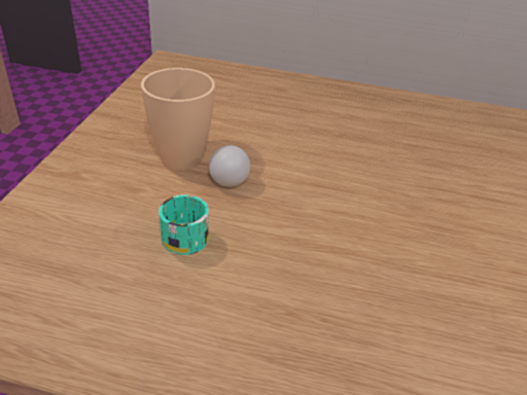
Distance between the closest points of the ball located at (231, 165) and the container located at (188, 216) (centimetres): 7
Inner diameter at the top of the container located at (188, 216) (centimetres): 5
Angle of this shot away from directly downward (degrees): 51
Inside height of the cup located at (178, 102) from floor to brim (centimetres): 12
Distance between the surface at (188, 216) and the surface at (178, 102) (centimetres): 14
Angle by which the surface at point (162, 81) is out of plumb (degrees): 3
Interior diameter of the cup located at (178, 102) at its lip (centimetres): 9
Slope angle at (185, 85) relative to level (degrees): 86
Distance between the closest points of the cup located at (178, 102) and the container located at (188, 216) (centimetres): 10
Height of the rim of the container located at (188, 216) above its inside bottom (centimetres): 4
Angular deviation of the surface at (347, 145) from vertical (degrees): 90
